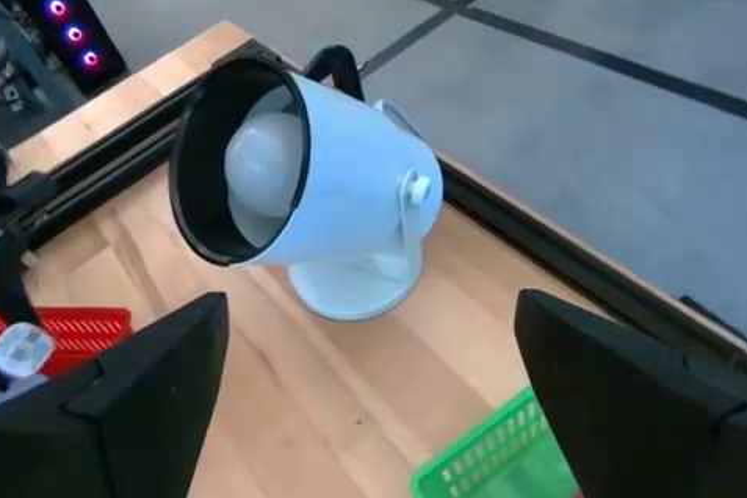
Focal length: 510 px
If you guide a person facing the camera toward the green basket at [500, 472] by clock directions, with 12 straight ahead, is it closer to 3 o'clock or 9 o'clock?
Options: 3 o'clock | 9 o'clock
9 o'clock
Should the camera pan left to bring the red basket at [86, 331] to the centre of the shot?
Options: no | yes
yes
Starting from the middle of the photo, should the arm slide right or left to touch the green basket at [500, 472]?
Options: right | left
right
Is the part of the red basket at [86, 331] lost if only the right half of the frame is kept?
Options: no | yes
yes
